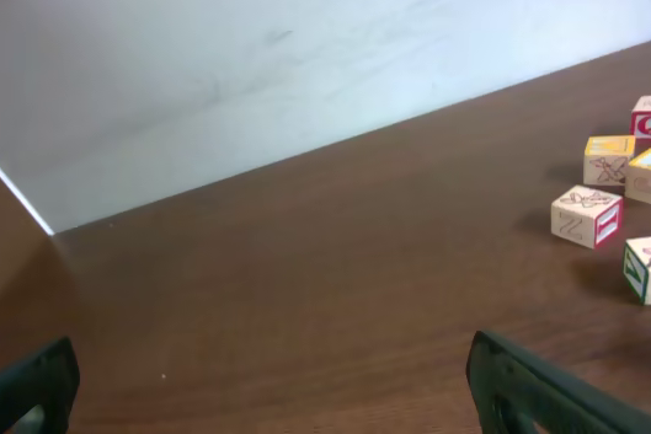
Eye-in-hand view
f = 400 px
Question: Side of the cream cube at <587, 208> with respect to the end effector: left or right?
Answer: right

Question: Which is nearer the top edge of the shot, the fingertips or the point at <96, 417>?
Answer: the fingertips

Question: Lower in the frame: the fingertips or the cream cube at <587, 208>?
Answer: the fingertips

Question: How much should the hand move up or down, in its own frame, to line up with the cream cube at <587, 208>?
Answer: down: 1.9 inches

